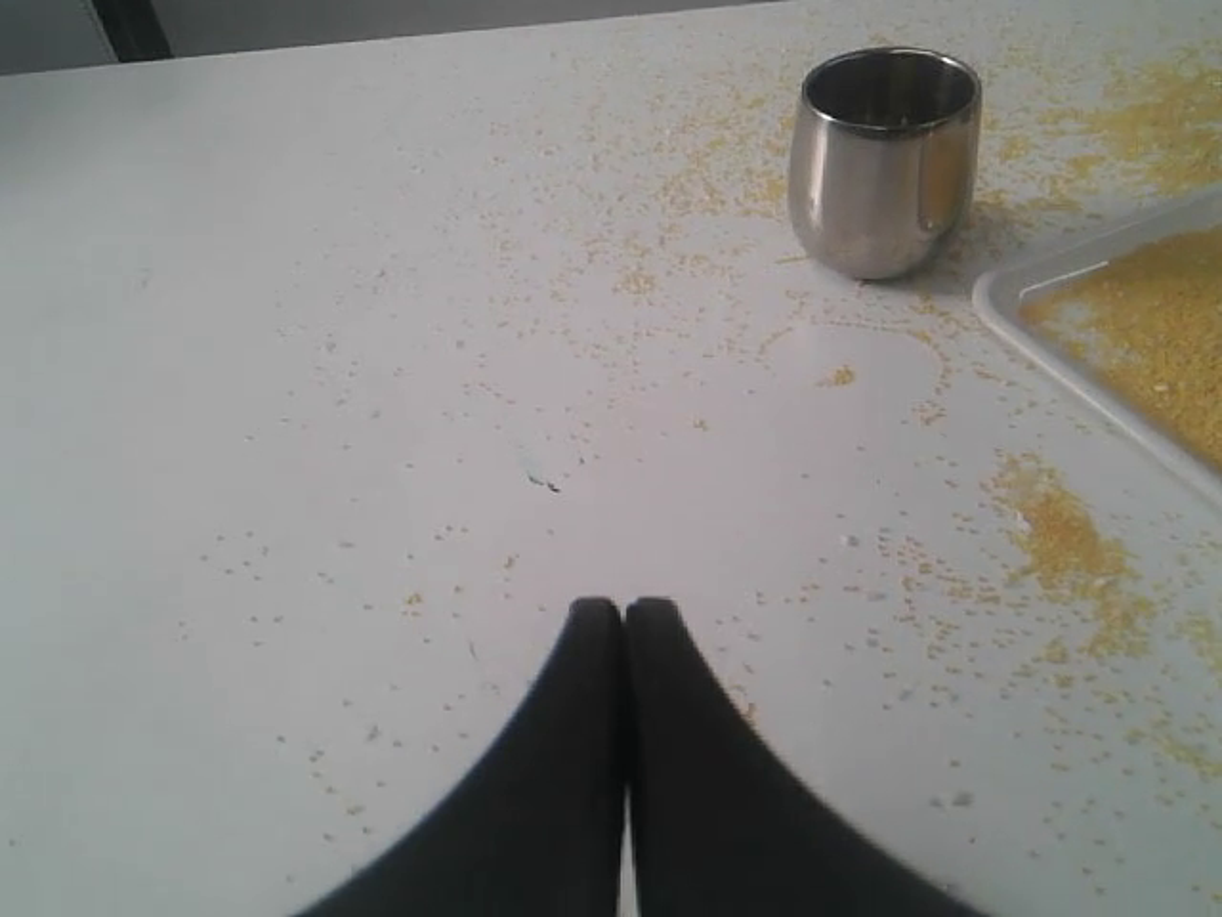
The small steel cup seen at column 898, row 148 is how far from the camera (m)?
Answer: It's 0.351 meters away.
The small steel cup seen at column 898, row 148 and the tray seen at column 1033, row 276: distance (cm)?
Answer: Just about 8.3 centimeters.
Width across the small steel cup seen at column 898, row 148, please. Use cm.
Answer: Around 7.2 centimeters, I'd say.
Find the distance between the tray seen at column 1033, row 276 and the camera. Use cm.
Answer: Around 38.1 centimeters.
